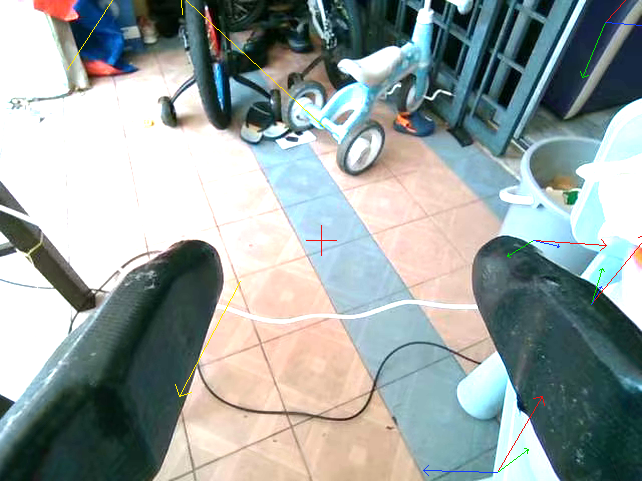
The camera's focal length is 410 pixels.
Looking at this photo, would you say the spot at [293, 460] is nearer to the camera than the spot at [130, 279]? No.
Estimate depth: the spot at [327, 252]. Approximately 1083 mm.
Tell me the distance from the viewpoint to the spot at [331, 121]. Approximately 1288 mm.
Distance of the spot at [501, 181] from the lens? Approximately 1279 mm.
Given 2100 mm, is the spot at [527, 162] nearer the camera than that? Yes.
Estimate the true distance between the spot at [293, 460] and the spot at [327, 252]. Approximately 501 mm.
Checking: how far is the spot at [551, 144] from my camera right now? Approximately 945 mm.
